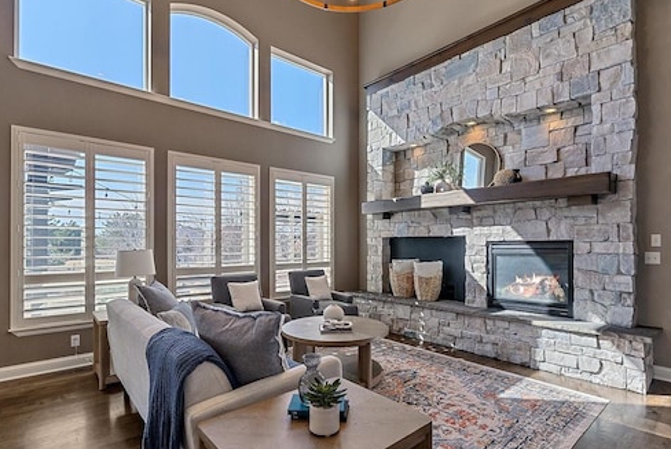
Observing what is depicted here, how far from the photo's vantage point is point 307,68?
21.3 feet

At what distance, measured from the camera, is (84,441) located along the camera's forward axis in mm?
2535

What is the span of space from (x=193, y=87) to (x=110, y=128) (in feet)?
4.09

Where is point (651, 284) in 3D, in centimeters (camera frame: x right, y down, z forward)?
(319, 61, 363)

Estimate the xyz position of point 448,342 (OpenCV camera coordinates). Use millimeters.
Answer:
(1456, 1508, 4636)

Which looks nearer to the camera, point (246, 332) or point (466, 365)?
point (246, 332)

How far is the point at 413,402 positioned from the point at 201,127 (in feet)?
13.9

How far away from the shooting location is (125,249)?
4.43m

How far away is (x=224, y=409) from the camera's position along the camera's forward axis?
5.41ft

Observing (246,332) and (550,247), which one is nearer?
(246,332)

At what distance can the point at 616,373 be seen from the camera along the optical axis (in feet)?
10.9

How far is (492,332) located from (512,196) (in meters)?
1.59

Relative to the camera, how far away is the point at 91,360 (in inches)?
163

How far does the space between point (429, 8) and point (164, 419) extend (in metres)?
6.27

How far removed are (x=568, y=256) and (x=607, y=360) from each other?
3.83ft

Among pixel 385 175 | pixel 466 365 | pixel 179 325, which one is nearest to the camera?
pixel 179 325

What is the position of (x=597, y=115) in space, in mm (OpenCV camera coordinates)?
(2737, -1129, 3856)

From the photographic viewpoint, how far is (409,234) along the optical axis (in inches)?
227

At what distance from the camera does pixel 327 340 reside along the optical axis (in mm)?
3136

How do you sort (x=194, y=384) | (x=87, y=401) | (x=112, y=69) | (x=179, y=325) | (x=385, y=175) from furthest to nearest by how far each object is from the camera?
(x=385, y=175) → (x=112, y=69) → (x=87, y=401) → (x=179, y=325) → (x=194, y=384)

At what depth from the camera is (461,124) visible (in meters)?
5.20

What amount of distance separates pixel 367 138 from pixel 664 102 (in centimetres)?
401
